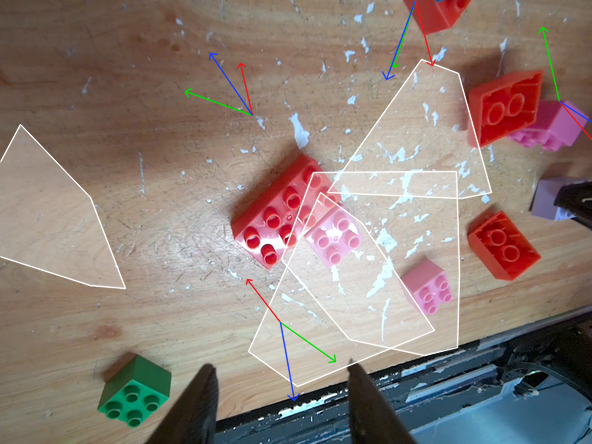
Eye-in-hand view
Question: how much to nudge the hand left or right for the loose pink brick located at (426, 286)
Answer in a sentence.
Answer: In the left-right direction, the loose pink brick located at (426, 286) is displaced from the claw by 12.2 cm right.

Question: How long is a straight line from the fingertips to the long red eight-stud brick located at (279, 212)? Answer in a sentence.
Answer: The straight-line distance between the gripper tips and the long red eight-stud brick located at (279, 212) is 8.3 cm.

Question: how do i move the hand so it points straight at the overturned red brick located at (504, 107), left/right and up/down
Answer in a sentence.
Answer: Depth aside, aligning with the overturned red brick located at (504, 107) needs a move of 14.4 cm right and 7.6 cm up.

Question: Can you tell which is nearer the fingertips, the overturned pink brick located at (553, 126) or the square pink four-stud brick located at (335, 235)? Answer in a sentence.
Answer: Of the overturned pink brick located at (553, 126) and the square pink four-stud brick located at (335, 235), the one closer to the gripper's fingertips is the square pink four-stud brick.

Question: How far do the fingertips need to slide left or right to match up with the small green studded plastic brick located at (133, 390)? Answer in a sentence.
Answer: Centering the tool tip on the small green studded plastic brick located at (133, 390) calls for a sideways translation of 9.3 cm left.

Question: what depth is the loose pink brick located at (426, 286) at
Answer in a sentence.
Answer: The loose pink brick located at (426, 286) appears at a camera distance of 21.6 cm.

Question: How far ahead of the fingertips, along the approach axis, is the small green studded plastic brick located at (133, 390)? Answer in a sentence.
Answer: Depth-wise, along the approach, the small green studded plastic brick located at (133, 390) lies in front of the fingers by 4.5 cm.

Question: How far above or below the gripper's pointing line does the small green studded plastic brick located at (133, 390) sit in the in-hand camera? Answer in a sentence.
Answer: In the tool frame, the up-or-down offset from the tool line to the small green studded plastic brick located at (133, 390) is 7.7 cm down.

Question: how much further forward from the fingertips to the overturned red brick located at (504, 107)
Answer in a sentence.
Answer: Depth-wise, along the approach, the overturned red brick located at (504, 107) lies in front of the fingers by 11.9 cm.

